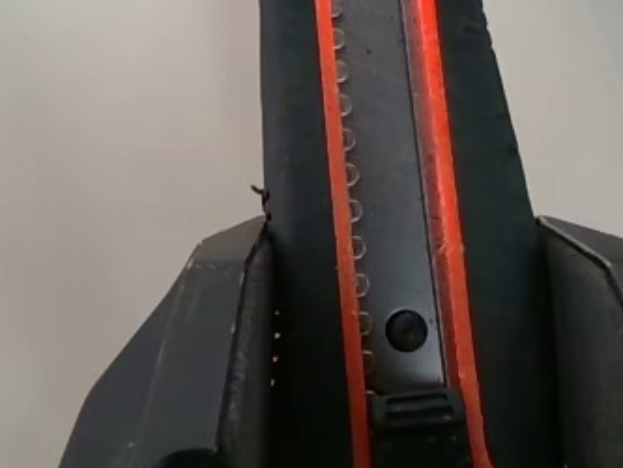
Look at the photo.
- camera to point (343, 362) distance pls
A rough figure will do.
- 8 cm
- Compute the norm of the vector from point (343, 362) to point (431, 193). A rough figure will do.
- 2 cm
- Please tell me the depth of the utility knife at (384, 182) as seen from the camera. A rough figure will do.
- 9 cm
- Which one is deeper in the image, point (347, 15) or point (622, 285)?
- point (347, 15)
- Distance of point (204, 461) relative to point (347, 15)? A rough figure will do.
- 6 cm
